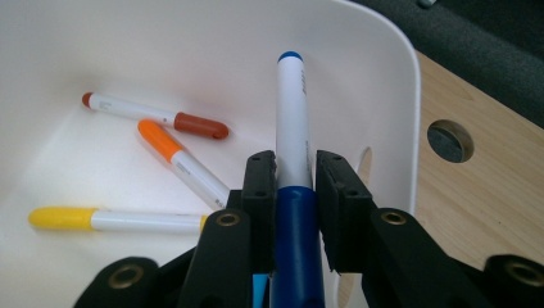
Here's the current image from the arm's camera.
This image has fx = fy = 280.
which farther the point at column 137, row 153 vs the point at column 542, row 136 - the point at column 542, row 136
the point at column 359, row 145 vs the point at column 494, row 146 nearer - the point at column 359, row 145
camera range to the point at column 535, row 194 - 11 in
